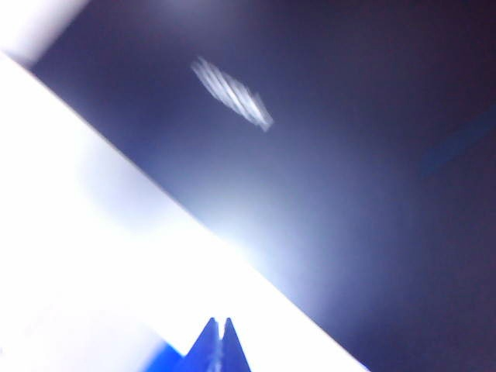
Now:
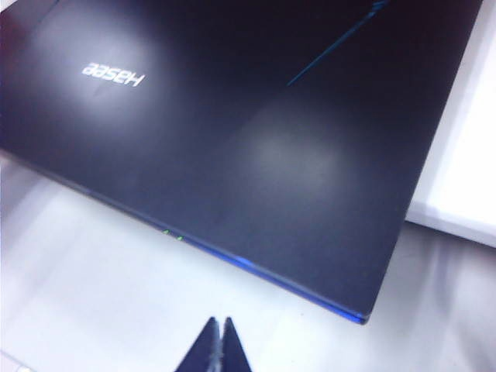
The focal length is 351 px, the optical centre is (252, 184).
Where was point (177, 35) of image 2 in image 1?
[312, 60]
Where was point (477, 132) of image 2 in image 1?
out of view
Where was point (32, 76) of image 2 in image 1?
[162, 77]
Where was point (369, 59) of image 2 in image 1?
out of view
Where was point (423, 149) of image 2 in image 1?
out of view
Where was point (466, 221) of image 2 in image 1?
out of view
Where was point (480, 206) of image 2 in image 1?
out of view
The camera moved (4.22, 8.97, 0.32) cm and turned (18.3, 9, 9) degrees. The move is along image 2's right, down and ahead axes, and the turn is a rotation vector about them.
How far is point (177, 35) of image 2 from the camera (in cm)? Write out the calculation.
Same point in image 1: (312, 60)
Lens distortion: small
Without the rotation = (312, 60) rotated by (-18.3, -9, -9) degrees = (244, 174)
Disparity in y = 174 − 35 = 139 px
Pixels from centre = 174 − 184 = -10 px
Depth = (focal length × move down − pixels from centre × move ahead) / disparity = (351 × 8.97 − (-10) × 0.32) / 139 = (3148.47 − (-3.2)) / 139 = 3151.67 / 139 = 22.7 cm
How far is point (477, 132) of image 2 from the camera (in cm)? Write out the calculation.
Same point in image 1: out of view, so can't triangulate
Depth by eye ≈ 17.0 cm
